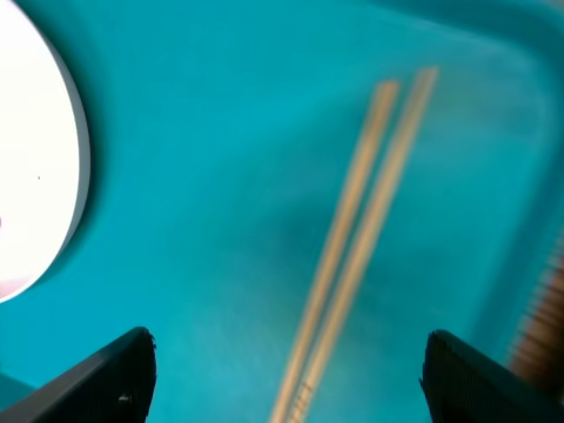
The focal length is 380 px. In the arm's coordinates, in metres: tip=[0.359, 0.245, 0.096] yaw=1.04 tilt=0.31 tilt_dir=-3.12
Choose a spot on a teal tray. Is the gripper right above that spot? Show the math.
Teal tray: pixel (225, 84)
Spot straight below the gripper: (321, 247)
Gap right in the picture ≈ -0.050 m
Gap up in the picture ≈ 0.081 m
Picture right, in the arm's axes = (cos(yaw), sin(yaw)) = (cos(1.04), sin(1.04)) = (0.506, 0.862)
Picture up, in the arm's axes = (-sin(yaw), cos(yaw)) = (-0.862, 0.506)
Move = gap right × picture right + gap up × picture up = -0.050 × (0.506, 0.862) + 0.081 × (-0.862, 0.506) = (-0.095, -0.002) m
New position = tip + move = (0.359, 0.245) + (-0.095, -0.002) = (0.264, 0.243) m
Length of the move = √((-0.095)² + (-0.002)²) = 0.095 m
Lined up (within 0.02 m)? 0.095 ≥ 0.02, so no
